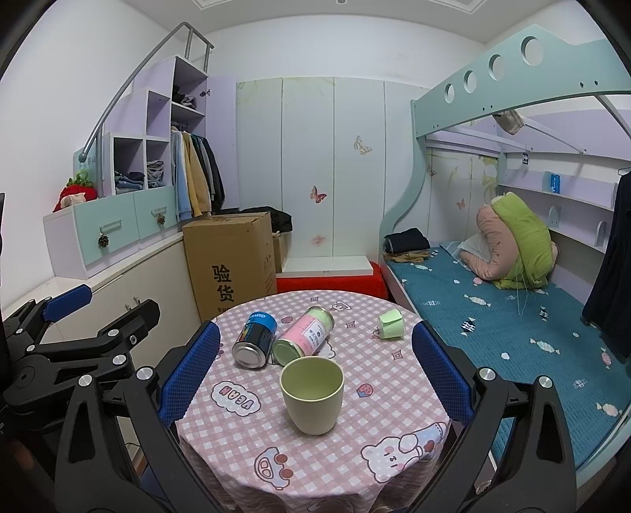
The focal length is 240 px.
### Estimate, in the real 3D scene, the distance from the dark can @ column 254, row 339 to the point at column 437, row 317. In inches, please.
About 36.3 in.

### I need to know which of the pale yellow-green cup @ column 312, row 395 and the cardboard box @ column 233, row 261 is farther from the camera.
Farther: the cardboard box

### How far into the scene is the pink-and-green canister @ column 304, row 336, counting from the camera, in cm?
Close to 42.1 cm.

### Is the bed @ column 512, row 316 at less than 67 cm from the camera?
no

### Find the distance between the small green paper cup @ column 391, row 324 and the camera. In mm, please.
Depth: 468 mm.

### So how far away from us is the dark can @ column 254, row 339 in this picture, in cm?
Its depth is about 41.1 cm.

